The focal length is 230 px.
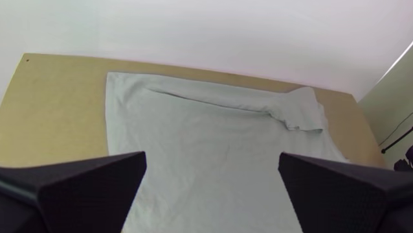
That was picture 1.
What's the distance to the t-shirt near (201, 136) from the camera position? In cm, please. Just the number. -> 48.1
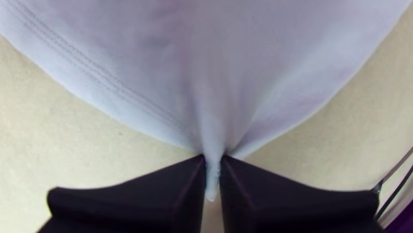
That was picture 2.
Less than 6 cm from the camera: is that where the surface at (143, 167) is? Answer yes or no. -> No.
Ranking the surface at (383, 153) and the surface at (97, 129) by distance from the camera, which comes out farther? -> surface at (383, 153)
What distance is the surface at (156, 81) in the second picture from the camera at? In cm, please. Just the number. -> 9.2
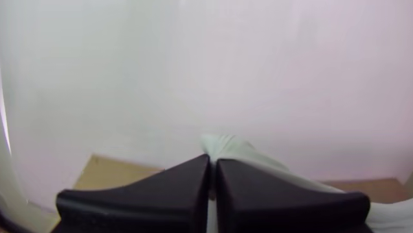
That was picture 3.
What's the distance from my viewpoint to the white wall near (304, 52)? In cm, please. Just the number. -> 51.5
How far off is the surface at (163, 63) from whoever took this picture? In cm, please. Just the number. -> 51.7
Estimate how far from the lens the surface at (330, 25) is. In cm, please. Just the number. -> 48.4
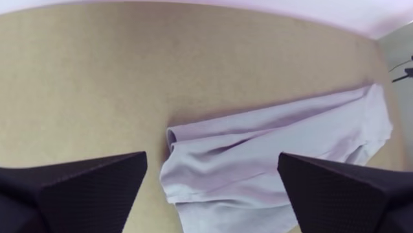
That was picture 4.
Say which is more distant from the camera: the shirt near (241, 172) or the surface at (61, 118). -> shirt near (241, 172)
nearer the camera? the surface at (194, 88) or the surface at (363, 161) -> surface at (194, 88)
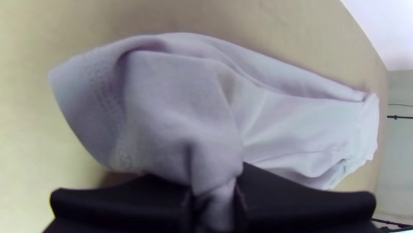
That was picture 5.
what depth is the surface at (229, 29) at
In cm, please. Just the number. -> 18.5
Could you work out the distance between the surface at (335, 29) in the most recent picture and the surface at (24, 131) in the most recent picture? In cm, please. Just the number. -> 44.7
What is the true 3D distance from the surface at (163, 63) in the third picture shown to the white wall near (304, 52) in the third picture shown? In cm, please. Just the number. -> 35.6
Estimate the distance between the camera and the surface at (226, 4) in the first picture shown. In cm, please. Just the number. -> 46.4
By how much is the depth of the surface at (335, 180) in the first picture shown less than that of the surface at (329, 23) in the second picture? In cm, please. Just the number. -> 2.9
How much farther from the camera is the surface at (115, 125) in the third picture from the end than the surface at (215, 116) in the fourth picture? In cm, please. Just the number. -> 30.1
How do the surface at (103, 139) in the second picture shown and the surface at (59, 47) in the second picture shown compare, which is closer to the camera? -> surface at (59, 47) in the second picture shown
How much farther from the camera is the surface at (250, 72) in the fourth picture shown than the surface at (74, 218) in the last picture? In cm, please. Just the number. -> 27.3
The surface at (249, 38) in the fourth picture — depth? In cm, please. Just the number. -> 32.6
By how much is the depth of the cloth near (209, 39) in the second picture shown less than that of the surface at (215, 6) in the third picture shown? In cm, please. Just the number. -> 37.7
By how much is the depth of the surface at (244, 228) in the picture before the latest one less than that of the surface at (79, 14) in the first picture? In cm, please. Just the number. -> 13.7
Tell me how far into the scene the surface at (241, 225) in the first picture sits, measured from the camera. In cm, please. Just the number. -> 39.3
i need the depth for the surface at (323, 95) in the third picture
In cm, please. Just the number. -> 56.7
